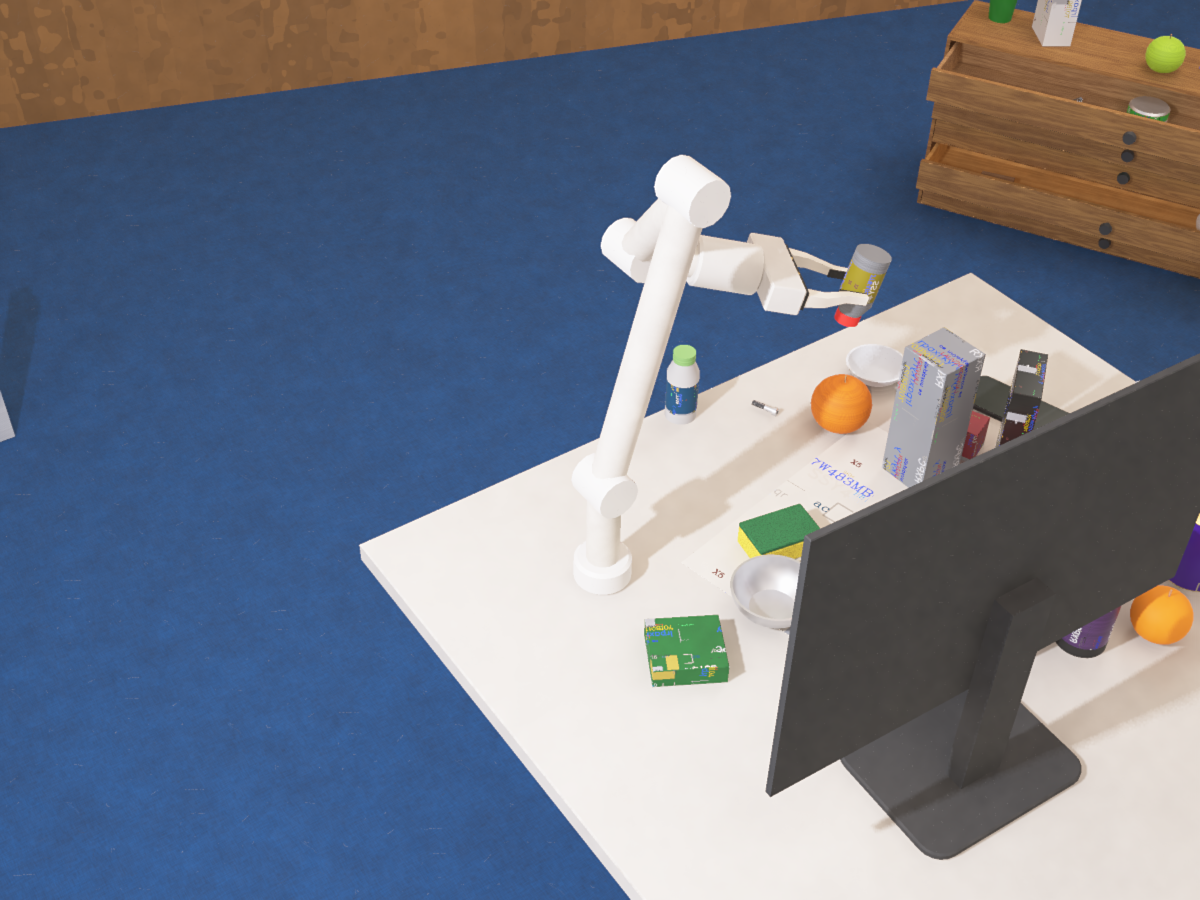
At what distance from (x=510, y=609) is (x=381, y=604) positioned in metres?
0.86

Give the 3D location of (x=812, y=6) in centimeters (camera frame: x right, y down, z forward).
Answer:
(61.2, -127.6, 424.7)

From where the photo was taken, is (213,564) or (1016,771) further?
(213,564)

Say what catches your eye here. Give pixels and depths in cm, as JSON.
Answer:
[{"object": "monitor", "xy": [981, 610], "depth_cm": 138.9}, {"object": "box", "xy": [932, 406], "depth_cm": 180.9}]

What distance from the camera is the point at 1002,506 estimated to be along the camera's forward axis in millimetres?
1291

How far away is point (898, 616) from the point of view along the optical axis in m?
1.30

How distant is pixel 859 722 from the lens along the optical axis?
138.7cm

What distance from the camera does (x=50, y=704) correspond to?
7.795 feet

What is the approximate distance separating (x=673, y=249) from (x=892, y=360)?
2.226 feet

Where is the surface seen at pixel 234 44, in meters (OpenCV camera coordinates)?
(-0.938, -1.041, 3.788)

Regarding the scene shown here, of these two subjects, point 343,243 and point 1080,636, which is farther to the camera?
point 343,243

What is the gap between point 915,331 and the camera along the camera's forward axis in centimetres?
216.4

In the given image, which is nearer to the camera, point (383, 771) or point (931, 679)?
point (931, 679)

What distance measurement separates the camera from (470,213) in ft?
11.42

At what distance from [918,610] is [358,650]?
1.36 meters

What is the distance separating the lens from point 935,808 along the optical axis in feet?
5.03

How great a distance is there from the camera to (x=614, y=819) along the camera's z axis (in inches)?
60.10

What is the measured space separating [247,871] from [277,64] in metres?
2.38
